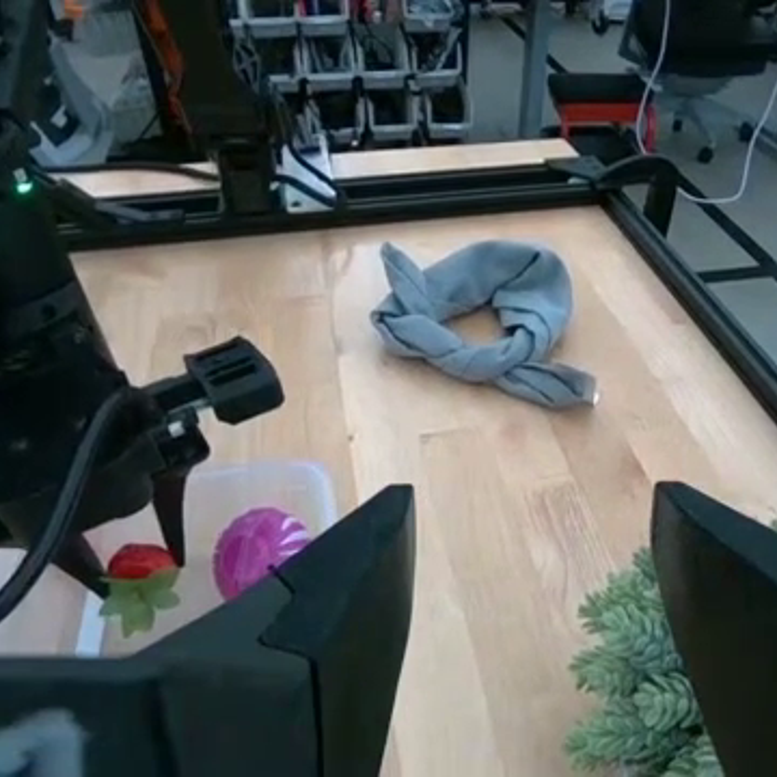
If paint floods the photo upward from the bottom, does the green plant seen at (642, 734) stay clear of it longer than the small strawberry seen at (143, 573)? no
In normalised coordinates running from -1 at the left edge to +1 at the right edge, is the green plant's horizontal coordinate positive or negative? positive
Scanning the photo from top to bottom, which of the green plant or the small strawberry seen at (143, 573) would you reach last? the green plant
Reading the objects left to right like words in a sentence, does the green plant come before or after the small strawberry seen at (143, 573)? after
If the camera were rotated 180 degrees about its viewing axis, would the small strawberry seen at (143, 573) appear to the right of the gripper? yes
